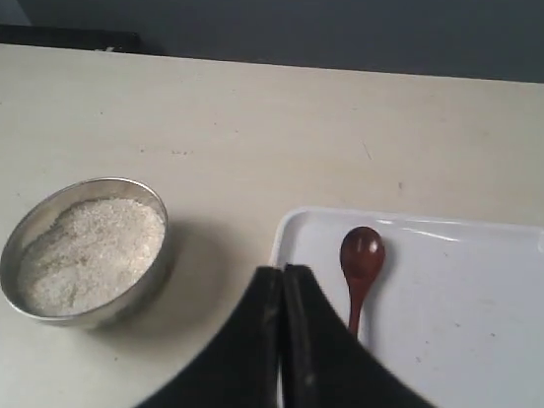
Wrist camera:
spoon pixel: (360, 268)
camera range to the spot at (335, 22): 80 centimetres
the spot at (479, 81) ↔ the spot at (367, 324) distance: 35 centimetres
